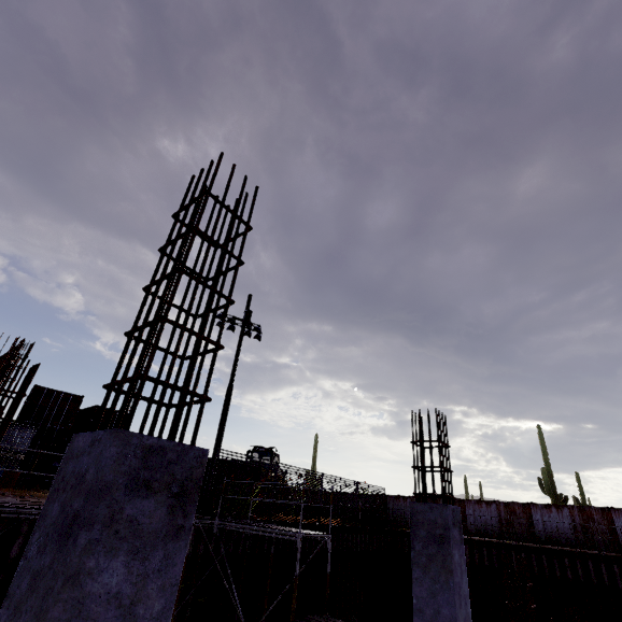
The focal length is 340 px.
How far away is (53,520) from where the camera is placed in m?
1.81

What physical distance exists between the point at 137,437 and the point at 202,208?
178 cm

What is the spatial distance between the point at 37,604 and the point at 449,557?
5.01 m

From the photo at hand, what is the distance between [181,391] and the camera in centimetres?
221

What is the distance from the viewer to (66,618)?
4.82 ft

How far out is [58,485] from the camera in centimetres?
196

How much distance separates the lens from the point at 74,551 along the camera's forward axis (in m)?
1.55

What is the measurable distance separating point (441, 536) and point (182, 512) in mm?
4489

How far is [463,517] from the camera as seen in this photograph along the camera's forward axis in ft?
76.6

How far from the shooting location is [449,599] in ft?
14.9

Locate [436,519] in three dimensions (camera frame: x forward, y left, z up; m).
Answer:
(5.07, -1.87, -3.12)

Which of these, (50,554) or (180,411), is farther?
(180,411)

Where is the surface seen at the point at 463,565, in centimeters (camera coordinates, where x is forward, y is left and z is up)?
(498, -225, -376)

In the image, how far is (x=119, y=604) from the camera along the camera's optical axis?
163 cm

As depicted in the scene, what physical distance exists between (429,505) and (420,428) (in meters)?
1.18

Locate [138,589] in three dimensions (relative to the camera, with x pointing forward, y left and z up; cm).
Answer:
(171, 87, -140)

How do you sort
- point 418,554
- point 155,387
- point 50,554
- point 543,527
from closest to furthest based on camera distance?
point 50,554 → point 155,387 → point 418,554 → point 543,527

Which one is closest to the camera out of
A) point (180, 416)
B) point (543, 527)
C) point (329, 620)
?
point (180, 416)

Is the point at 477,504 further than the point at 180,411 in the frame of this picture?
Yes

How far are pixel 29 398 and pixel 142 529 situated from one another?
71.8ft

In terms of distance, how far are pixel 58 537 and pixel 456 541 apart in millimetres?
5282

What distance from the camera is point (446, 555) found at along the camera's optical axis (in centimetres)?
478
